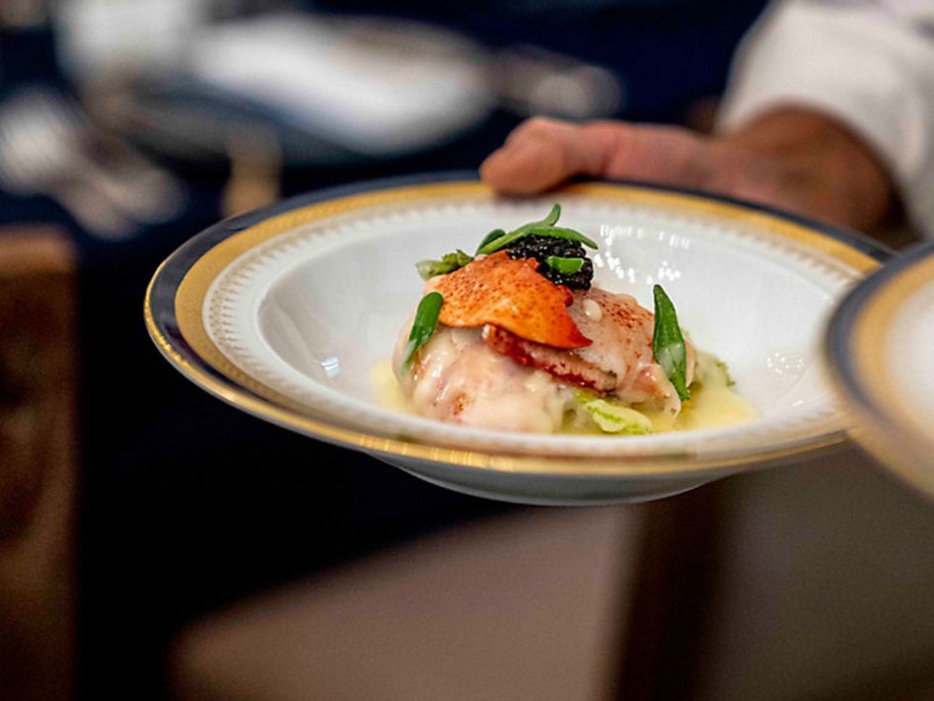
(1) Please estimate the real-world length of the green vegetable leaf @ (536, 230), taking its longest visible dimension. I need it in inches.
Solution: Roughly 1.4 in.
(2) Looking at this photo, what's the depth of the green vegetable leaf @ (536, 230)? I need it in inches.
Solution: Roughly 21.3 in.
